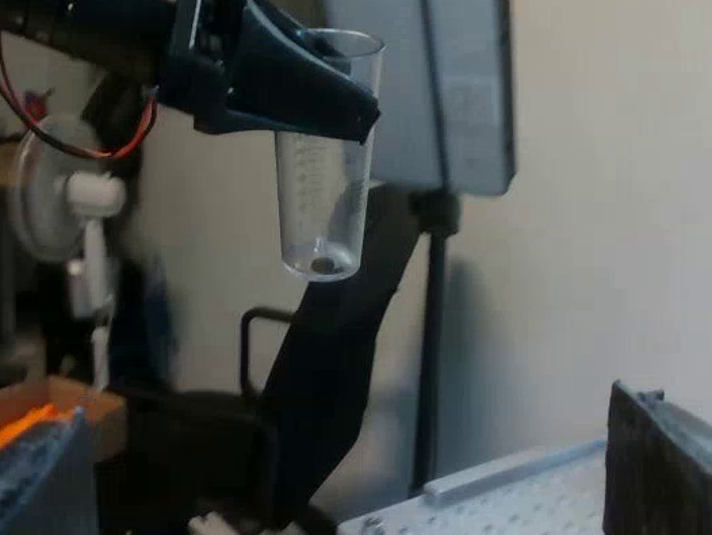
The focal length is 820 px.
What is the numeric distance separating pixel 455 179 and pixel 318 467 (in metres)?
0.70

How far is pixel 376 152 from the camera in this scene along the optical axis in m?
1.01

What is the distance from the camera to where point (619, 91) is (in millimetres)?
1267

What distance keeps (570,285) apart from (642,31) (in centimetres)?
40.5

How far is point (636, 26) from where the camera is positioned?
123.3 cm

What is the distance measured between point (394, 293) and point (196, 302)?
0.85 m

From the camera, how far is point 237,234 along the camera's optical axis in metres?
1.99

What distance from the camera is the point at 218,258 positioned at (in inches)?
81.14

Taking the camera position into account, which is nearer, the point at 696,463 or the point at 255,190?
the point at 696,463

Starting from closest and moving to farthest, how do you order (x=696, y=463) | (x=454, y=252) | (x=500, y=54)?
1. (x=696, y=463)
2. (x=500, y=54)
3. (x=454, y=252)

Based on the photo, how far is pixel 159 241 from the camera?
7.434ft

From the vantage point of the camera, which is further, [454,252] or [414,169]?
[454,252]

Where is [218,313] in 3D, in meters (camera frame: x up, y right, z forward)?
(-0.117, -0.349, 2.093)

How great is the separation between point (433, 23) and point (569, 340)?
734 millimetres

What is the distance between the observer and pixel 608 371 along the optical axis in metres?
1.34

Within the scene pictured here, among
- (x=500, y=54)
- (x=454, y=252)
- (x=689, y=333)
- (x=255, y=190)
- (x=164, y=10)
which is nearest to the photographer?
(x=164, y=10)

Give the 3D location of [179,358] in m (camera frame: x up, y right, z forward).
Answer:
(-0.249, -0.484, 2.257)

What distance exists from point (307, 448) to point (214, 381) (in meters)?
0.77

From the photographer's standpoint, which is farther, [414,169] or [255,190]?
[255,190]

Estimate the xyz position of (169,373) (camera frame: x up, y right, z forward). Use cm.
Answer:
(-29.6, -52.0, 230.4)

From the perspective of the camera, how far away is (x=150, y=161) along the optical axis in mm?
2241

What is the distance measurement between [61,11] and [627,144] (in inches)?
42.76

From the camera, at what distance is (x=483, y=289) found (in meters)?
1.51
